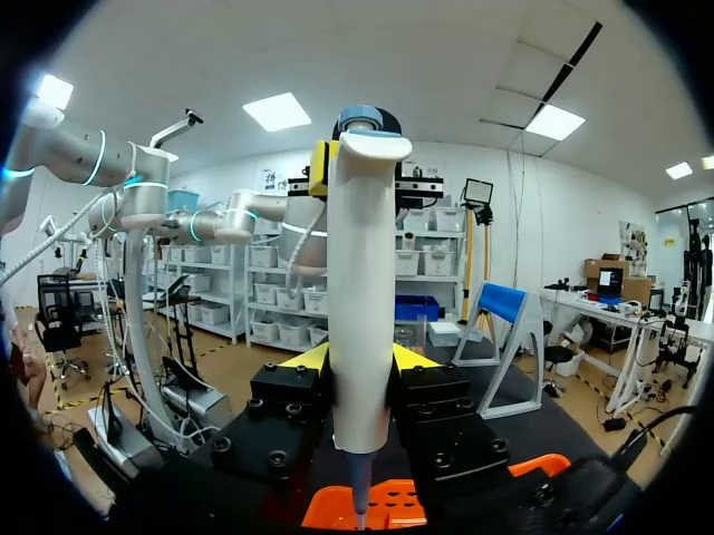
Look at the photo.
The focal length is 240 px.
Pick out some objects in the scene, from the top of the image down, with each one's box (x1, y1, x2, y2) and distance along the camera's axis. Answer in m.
- white storage bin: [433, 207, 464, 232]; 2.123 m
- white storage bin: [403, 208, 431, 235]; 2.213 m
- white storage bin: [250, 245, 278, 268]; 2.462 m
- white storage bin: [184, 246, 211, 263]; 2.651 m
- white storage bin: [395, 250, 419, 276]; 2.111 m
- white storage bin: [424, 251, 453, 276]; 2.121 m
- white storage bin: [186, 273, 211, 293]; 2.733 m
- white storage bin: [254, 283, 278, 305]; 2.482 m
- white storage bin: [277, 288, 305, 311]; 2.337 m
- white storage bin: [303, 290, 328, 315]; 2.213 m
- blue plastic bin: [395, 295, 440, 321]; 2.101 m
- white storage bin: [201, 303, 229, 325]; 2.640 m
- white storage bin: [251, 321, 279, 342]; 2.390 m
- white storage bin: [278, 323, 309, 347]; 2.357 m
- white storage bin: [308, 327, 328, 347]; 2.321 m

